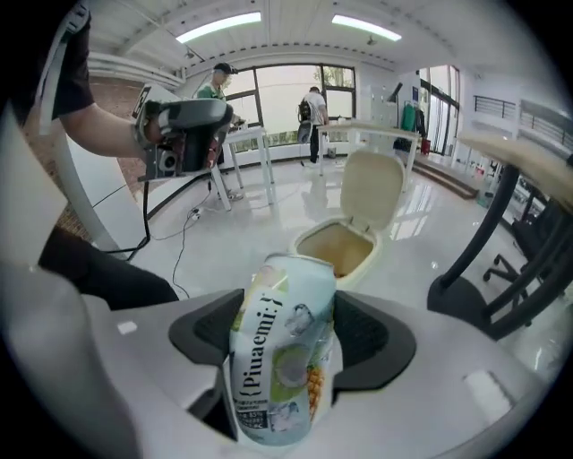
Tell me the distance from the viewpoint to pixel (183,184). 242 cm
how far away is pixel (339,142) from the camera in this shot 313 cm
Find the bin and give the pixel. (315,241)
